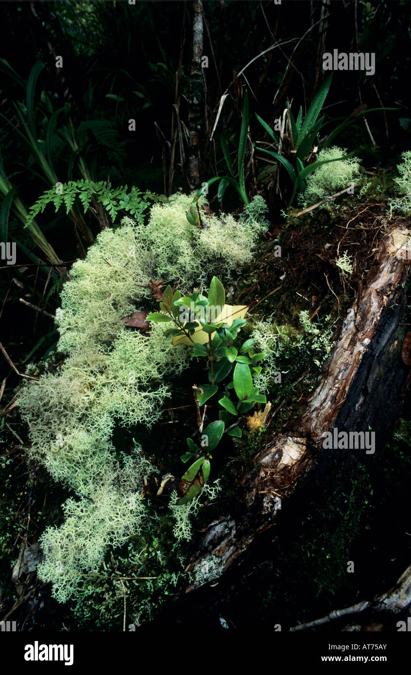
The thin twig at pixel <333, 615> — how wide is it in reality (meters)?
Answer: 0.008 m
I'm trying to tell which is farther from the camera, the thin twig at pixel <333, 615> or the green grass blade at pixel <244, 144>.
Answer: The green grass blade
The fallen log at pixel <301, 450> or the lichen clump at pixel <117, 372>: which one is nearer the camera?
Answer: The fallen log
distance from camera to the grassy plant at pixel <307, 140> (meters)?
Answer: 0.549 m
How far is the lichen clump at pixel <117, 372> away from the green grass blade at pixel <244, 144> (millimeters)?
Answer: 387 mm
